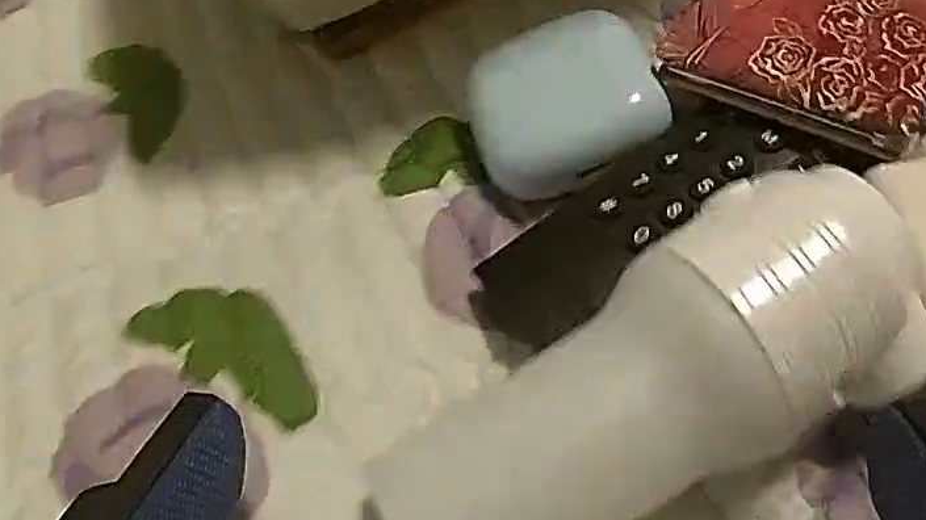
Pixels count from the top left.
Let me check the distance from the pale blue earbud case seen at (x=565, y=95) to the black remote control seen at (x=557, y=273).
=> Roughly 4.7 centimeters in a straight line.
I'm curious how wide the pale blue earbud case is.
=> Close to 4.6 centimeters.
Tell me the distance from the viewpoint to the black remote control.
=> Around 16.6 centimeters.
